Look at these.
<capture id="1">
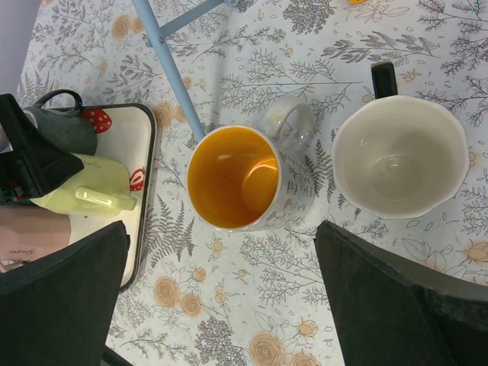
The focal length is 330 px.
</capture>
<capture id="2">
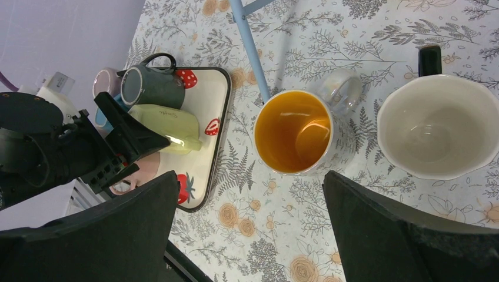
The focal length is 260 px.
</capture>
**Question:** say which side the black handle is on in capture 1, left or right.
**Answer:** Right

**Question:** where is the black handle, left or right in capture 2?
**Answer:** Right

